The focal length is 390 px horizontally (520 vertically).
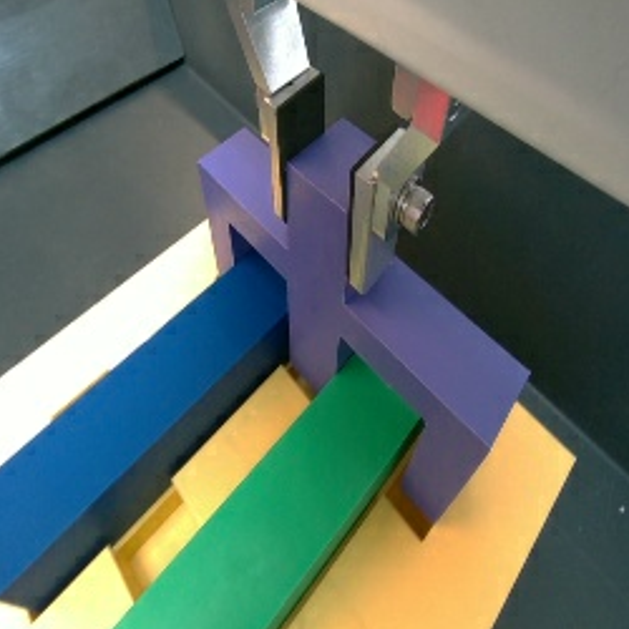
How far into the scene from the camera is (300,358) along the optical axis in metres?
0.208

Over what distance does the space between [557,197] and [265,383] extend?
7.39 inches

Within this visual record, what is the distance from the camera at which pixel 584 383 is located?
0.250 m

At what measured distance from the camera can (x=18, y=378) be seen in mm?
206

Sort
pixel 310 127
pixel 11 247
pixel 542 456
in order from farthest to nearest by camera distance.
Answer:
pixel 11 247 → pixel 542 456 → pixel 310 127

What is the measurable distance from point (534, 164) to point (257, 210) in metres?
0.170

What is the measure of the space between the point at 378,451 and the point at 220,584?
0.074 m

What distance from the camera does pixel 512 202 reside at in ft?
0.817

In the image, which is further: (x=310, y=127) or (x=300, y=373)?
(x=300, y=373)

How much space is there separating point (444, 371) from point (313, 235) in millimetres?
60

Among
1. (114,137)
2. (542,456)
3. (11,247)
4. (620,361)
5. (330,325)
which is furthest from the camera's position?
(114,137)

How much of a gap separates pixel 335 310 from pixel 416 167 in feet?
0.197

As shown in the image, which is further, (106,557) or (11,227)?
(11,227)

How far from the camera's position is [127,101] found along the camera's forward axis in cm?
41.3

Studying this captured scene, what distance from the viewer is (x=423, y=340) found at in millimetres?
146

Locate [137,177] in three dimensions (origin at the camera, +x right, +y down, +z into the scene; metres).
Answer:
(-0.165, -0.096, 0.360)

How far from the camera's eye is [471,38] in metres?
0.066

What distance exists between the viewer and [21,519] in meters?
0.150

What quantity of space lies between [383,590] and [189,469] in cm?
9.7

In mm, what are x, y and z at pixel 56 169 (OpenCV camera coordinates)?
(-242, -102, 362)

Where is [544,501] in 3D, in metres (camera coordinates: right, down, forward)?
(0.109, 0.067, 0.185)

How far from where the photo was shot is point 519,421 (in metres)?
0.204

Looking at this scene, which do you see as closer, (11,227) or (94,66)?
(11,227)
